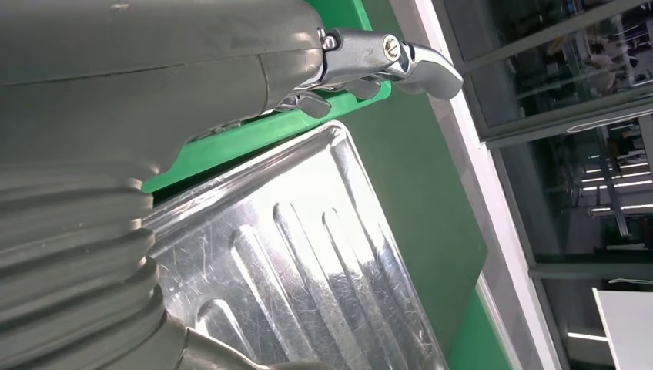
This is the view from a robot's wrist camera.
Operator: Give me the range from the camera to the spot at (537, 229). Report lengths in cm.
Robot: I'd say 319.1 centimetres.
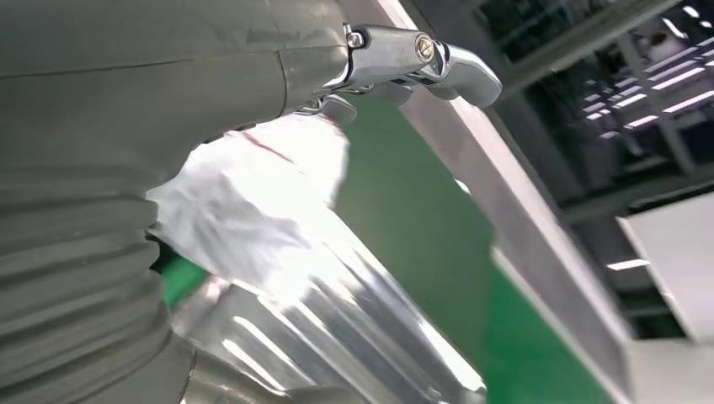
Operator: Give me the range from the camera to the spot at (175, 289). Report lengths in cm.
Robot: I'd say 21.7 centimetres.
